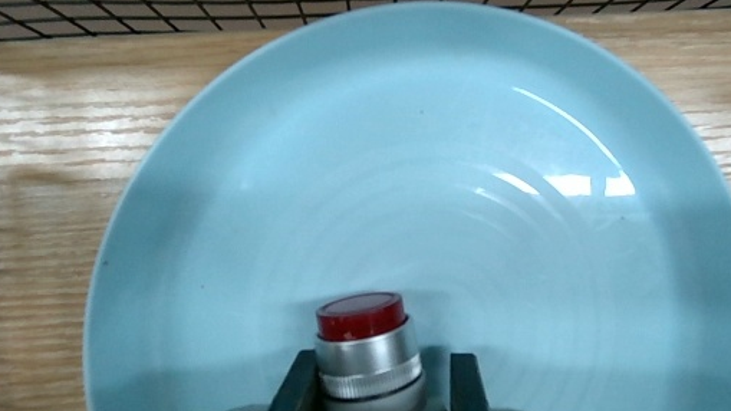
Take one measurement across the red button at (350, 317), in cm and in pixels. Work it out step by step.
True size: about 2.3 cm
Opposite edges: (317, 323), (404, 309)
Apparent size = sqrt((404 - 317)^2 + (323 - 309)^2) = 88 px
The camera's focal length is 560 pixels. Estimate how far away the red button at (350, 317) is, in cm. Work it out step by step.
Distance = focal length * true size / apparent size = 560 * 2.3 / 88 = 14.6 cm
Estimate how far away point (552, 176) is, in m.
0.166
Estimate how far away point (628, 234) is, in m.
0.169
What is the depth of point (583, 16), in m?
0.174
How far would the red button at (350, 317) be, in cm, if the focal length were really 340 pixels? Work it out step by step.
Distance = focal length * true size / apparent size = 340 * 2.3 / 88 = 8.9 cm
